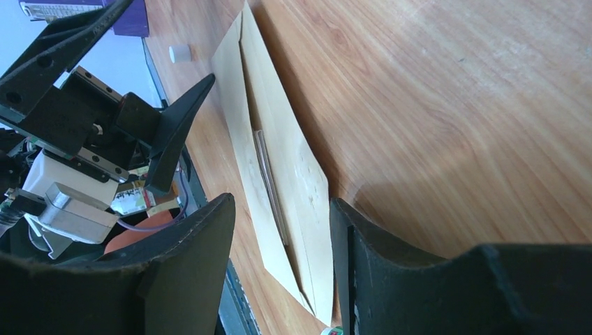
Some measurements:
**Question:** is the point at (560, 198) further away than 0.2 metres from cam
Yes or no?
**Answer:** No.

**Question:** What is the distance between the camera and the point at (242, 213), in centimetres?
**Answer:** 34.6 centimetres.

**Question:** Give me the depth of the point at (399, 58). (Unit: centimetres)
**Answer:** 10.2 centimetres.

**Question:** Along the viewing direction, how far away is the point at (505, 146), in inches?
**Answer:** 3.1 inches.

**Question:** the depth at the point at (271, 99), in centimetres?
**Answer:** 19.2 centimetres.

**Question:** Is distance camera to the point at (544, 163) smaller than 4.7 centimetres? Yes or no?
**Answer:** No.

